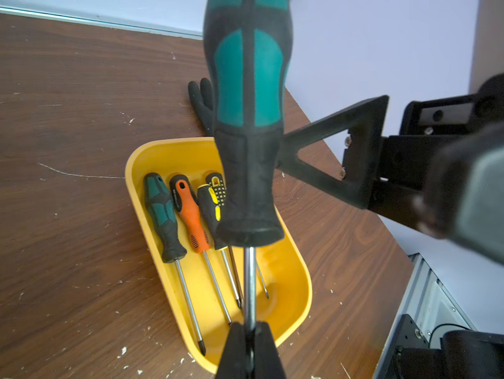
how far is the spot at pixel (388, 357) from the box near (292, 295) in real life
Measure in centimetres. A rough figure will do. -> 24 centimetres.
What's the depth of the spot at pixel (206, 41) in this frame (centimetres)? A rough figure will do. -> 7 centimetres.
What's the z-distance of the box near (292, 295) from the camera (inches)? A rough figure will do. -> 11 inches.
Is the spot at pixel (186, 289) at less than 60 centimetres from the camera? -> Yep.
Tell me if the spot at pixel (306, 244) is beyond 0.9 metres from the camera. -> Nope.
